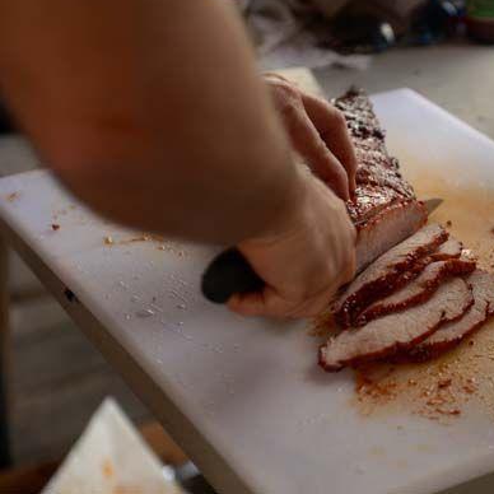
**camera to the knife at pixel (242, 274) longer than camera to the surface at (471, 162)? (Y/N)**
N

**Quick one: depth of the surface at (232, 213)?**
Depth: 121 cm.

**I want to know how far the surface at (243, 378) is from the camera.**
148 cm.

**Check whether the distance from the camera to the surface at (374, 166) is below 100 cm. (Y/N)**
N

